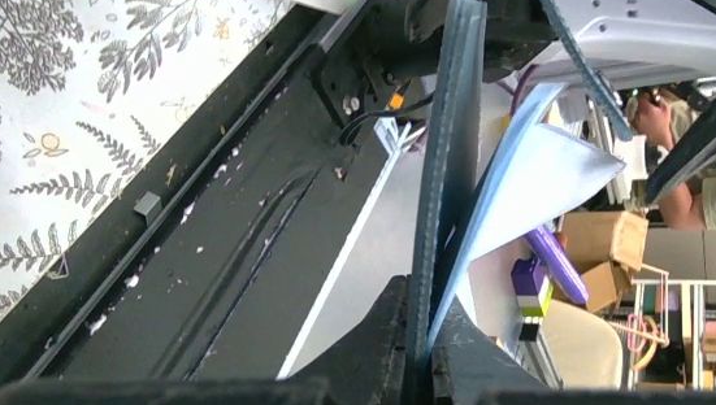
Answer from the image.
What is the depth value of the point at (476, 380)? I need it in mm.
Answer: around 78 mm
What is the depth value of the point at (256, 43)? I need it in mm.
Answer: around 379 mm
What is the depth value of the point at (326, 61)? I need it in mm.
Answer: around 421 mm
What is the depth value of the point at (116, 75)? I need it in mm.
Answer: around 294 mm
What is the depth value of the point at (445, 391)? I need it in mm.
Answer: around 74 mm
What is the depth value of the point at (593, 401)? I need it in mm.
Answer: around 31 mm
